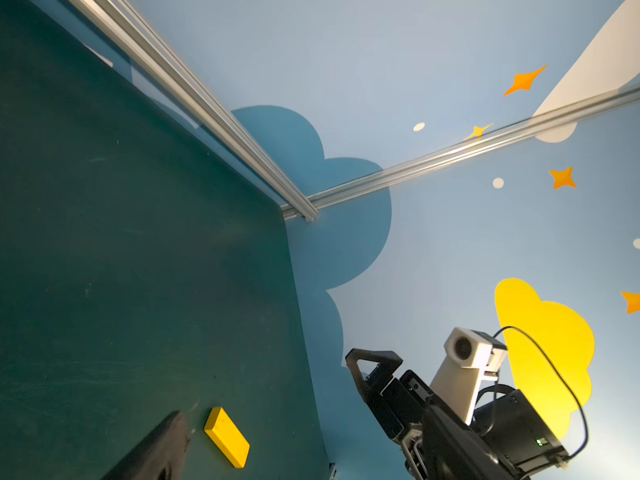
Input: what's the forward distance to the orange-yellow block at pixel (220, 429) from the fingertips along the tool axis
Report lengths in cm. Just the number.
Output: 15.2
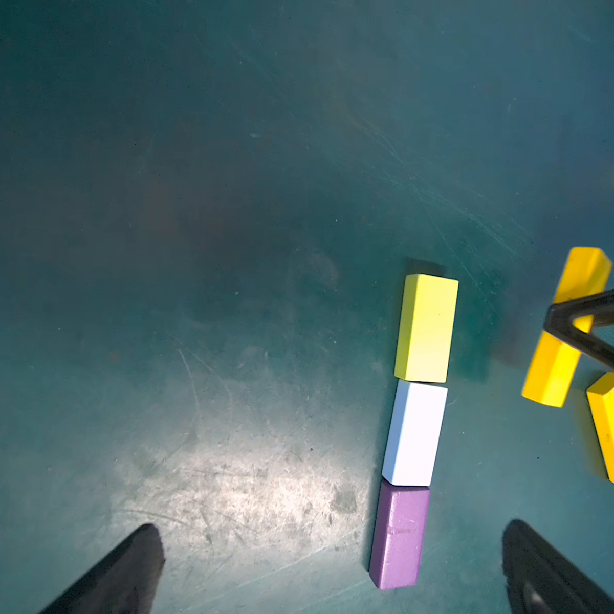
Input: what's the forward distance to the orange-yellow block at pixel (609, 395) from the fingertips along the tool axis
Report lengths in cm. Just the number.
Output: 15.1
